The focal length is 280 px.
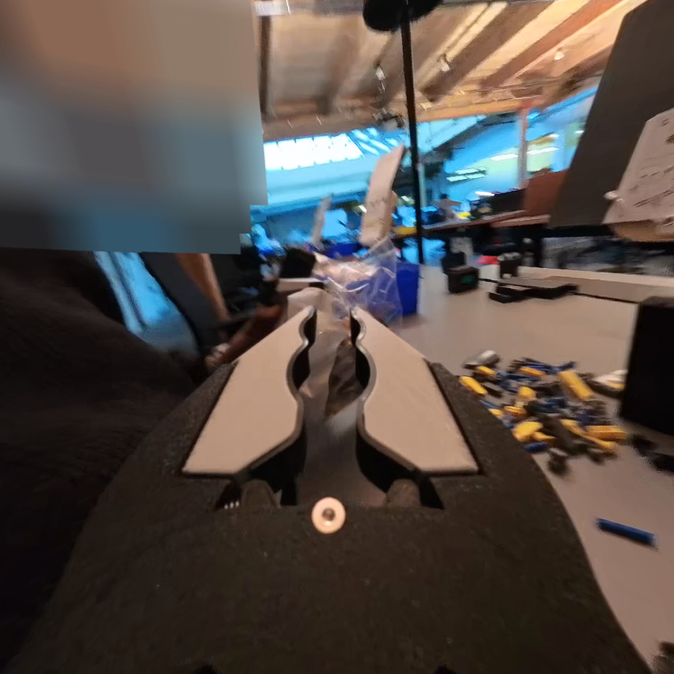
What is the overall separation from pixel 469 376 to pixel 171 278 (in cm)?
120.9

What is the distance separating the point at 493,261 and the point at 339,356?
395.3 cm

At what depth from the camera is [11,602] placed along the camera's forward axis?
0.115m

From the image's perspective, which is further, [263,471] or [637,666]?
[263,471]

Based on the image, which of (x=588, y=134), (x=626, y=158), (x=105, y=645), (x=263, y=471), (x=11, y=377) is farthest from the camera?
(x=588, y=134)

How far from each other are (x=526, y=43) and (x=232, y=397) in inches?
303.82

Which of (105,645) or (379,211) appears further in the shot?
(379,211)

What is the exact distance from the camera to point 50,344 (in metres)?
0.193

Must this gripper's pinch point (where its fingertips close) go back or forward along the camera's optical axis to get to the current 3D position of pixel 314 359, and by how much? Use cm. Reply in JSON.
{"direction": "forward", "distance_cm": 3.9}

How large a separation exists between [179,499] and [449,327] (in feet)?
1.681

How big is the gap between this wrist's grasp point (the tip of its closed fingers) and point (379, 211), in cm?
139.7

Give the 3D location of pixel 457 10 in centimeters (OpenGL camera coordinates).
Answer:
(157.8, 426.1, -368.9)

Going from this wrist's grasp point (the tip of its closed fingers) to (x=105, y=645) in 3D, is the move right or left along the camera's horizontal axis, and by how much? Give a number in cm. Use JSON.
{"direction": "left", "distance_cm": 3.1}

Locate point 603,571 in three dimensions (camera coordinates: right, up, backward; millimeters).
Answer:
(146, -128, -154)

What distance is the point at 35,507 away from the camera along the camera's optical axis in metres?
0.134

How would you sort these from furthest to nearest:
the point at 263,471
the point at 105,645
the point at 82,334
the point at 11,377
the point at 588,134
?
the point at 588,134 > the point at 82,334 > the point at 11,377 > the point at 263,471 > the point at 105,645

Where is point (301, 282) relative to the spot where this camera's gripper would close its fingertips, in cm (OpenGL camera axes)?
(-3.3, 3.6, -10.9)

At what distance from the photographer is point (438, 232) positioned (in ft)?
9.931

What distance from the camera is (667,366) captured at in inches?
8.39

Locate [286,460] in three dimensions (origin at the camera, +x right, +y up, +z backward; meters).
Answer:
(-0.012, -0.030, -0.069)

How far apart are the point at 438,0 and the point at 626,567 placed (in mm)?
2214

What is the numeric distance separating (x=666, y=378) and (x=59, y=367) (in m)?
0.440

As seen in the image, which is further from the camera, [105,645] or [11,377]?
[11,377]

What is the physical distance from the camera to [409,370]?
9.3cm

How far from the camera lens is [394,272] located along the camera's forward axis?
0.250m

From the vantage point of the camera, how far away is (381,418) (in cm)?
7.6

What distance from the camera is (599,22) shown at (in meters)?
4.436
